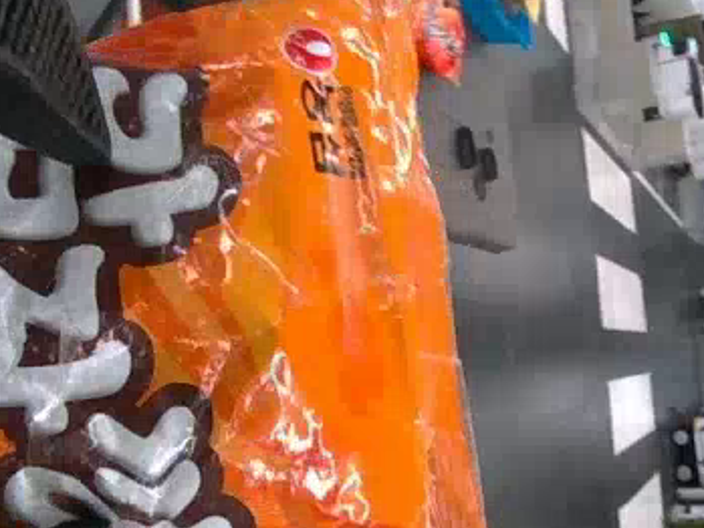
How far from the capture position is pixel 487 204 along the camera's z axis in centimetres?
134.9

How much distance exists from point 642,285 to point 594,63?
7.102 ft

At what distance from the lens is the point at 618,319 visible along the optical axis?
5936mm

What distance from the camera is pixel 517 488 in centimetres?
363.7

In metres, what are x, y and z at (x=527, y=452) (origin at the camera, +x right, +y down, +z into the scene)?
(0.867, 0.933, 3.815)

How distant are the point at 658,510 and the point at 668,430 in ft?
3.294

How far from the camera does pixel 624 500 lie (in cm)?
539.4

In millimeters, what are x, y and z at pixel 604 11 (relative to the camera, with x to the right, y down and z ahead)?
(1813, -1816, 5751)

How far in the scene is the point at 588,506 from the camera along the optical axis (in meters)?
4.618

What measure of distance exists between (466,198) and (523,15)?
0.374 m

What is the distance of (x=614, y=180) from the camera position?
6.360 m

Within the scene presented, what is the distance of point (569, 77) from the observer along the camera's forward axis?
18.067 ft

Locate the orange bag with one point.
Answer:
(341, 323)

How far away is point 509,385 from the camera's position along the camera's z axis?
370.5cm
